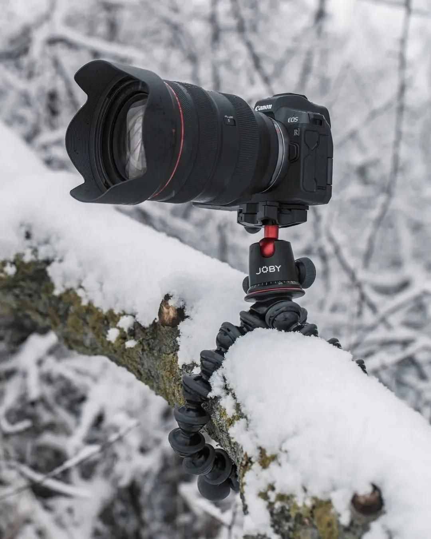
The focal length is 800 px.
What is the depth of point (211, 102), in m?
0.700
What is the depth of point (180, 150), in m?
0.655
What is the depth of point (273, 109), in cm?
76.7
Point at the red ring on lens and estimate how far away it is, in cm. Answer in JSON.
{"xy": [180, 144], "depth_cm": 65.3}
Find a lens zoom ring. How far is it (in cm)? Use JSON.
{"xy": [203, 135], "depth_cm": 68.2}
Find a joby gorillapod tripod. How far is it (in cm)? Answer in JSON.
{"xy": [264, 313], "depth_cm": 69.0}
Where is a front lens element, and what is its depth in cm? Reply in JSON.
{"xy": [130, 139], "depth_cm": 69.4}
